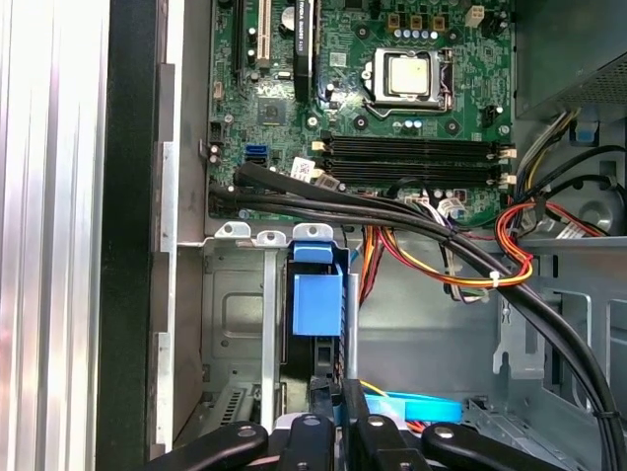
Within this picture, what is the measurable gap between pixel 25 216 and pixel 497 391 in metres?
0.420

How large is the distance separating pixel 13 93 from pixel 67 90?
1.71 inches

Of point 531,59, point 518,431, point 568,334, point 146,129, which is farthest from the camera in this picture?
point 531,59

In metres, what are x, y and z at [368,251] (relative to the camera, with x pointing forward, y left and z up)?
(0.255, -0.036, -0.010)

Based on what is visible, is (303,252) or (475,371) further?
(475,371)

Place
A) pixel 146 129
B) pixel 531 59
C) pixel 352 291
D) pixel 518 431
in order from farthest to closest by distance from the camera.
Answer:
pixel 531 59 > pixel 518 431 > pixel 352 291 > pixel 146 129

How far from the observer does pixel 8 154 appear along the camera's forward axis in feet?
1.040

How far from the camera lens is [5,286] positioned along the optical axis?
0.312 m

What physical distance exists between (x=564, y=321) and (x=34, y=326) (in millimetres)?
382

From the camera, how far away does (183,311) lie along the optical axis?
25.9cm

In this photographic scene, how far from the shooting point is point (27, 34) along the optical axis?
12.68 inches

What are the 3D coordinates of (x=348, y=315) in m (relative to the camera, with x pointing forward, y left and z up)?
(0.179, -0.016, -0.037)

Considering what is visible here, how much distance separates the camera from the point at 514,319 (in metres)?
0.272

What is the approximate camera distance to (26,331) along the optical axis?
0.312m

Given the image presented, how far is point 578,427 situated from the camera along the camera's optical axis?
0.790ft

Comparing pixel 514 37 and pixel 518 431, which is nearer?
pixel 518 431

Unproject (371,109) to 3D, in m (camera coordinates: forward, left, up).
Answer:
(0.314, -0.046, 0.101)

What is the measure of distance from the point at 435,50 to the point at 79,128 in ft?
0.984

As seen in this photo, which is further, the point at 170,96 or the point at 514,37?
the point at 514,37

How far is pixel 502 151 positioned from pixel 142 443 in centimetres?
30.2

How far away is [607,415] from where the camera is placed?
193 millimetres

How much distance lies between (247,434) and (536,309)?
193 millimetres

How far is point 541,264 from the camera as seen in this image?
0.920ft
